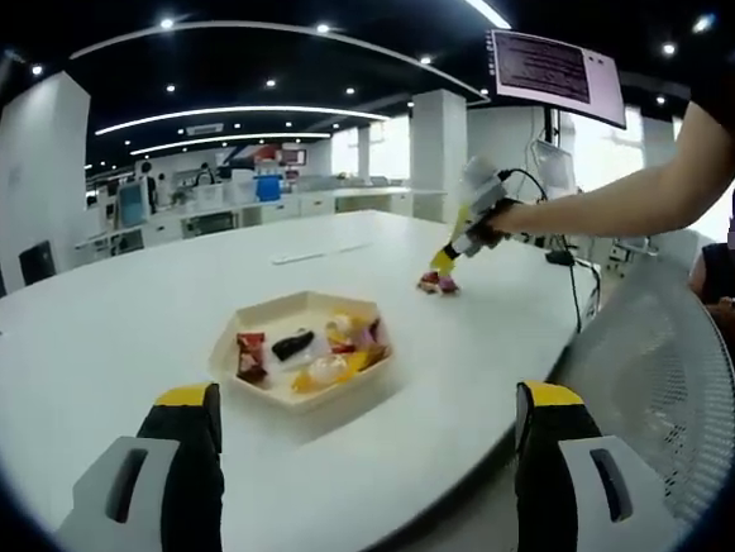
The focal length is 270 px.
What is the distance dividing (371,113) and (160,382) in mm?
5689

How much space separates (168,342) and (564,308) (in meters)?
0.65

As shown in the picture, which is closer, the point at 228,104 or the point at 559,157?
the point at 559,157

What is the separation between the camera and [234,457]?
0.16 m

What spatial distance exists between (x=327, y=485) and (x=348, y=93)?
17.210 feet

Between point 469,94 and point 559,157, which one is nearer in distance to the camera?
point 559,157

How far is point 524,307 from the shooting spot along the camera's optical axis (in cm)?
40.0

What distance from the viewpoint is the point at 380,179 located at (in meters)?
4.44

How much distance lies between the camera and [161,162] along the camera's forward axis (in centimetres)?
441.4

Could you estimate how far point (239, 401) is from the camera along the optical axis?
0.22 meters

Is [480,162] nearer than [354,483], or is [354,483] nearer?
[354,483]

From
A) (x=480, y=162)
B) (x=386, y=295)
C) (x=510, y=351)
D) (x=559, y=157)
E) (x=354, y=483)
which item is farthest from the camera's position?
(x=559, y=157)

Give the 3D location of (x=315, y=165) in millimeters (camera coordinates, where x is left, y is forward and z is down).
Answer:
(1109, 5305, -2357)

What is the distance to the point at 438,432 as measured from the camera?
7.74 inches

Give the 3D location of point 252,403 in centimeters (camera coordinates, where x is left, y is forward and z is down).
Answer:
(11.2, 22.4, 12.5)

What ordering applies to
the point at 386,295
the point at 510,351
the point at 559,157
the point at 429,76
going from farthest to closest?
the point at 429,76
the point at 559,157
the point at 386,295
the point at 510,351

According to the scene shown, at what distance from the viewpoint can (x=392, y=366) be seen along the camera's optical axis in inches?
11.20

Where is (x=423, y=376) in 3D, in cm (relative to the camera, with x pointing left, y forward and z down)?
(-5.9, 26.8, 10.7)

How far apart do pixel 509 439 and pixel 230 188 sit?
2665 mm

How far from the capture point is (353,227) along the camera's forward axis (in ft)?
3.36

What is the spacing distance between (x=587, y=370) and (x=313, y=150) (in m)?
6.06

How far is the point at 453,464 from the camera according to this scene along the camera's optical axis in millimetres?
164

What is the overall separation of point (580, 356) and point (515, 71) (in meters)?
0.97
